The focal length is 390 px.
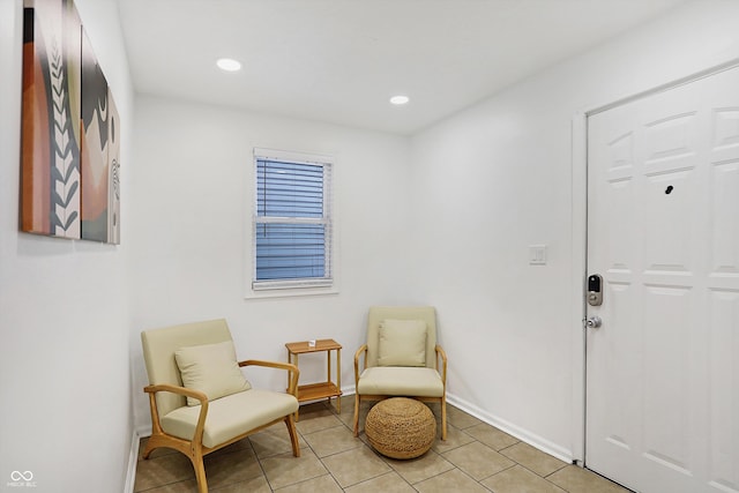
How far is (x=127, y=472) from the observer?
7.27ft

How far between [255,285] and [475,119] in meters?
2.33

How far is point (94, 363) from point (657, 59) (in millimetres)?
2878

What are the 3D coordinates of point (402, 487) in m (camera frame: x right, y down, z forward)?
(0.19, 1.40, 2.26)

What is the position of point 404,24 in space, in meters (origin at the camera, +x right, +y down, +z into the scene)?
(0.19, -1.20, 2.11)

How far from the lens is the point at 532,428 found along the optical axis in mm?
2727

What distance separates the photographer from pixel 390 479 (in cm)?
234

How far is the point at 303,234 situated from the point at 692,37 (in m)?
2.96

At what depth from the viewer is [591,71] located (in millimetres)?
2344

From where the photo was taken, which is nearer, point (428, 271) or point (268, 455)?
point (268, 455)

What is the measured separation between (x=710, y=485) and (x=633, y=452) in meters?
0.35

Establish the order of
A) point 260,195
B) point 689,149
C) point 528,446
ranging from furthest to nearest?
point 260,195, point 528,446, point 689,149

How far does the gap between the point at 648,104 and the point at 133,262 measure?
3.46 metres

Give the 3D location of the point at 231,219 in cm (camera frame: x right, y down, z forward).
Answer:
(-116, -22, 327)

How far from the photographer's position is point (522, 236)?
110 inches

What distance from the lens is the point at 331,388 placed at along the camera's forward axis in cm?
343

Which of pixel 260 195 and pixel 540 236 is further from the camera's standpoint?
pixel 260 195

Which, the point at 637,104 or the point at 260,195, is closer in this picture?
the point at 637,104

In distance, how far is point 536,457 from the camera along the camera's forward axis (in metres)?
2.54

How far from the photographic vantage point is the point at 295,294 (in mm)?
3521

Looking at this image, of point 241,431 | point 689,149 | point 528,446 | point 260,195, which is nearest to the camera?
point 689,149

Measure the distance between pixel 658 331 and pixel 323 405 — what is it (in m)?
2.59

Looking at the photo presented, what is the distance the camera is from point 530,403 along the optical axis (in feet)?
8.99
